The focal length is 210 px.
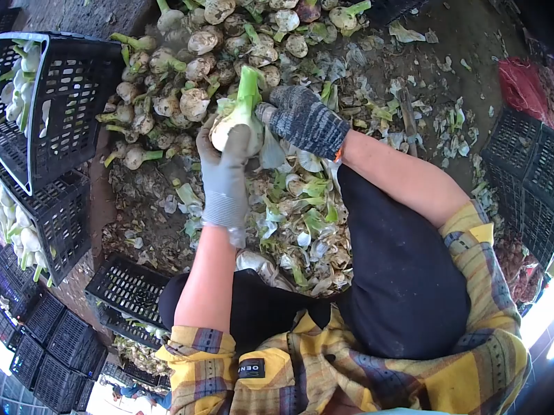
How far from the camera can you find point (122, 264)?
65.4 centimetres

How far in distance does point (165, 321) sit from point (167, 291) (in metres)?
0.05

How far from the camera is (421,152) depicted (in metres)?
0.50

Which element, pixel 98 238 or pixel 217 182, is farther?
pixel 98 238

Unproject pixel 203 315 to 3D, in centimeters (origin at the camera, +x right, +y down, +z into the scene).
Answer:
(-9.1, 13.8, 23.6)

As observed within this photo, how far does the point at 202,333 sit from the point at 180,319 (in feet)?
0.13

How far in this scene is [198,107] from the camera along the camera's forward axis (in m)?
0.35

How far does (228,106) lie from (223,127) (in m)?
0.04

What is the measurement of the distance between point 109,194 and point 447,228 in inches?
31.40

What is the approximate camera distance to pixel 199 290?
0.790 feet

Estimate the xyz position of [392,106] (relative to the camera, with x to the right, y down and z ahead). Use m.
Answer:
(0.294, -0.250, 0.435)

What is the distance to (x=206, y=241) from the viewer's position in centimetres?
24.7

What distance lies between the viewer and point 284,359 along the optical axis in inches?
7.83

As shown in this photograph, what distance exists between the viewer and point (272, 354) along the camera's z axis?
20.8 cm

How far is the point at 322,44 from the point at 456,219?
0.44 m

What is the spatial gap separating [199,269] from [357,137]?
0.24 metres

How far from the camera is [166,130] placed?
1.364 feet

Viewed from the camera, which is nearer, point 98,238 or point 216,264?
point 216,264

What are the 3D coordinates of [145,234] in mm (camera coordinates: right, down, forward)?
(-454, 97, 633)

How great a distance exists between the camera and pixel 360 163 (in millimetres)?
227
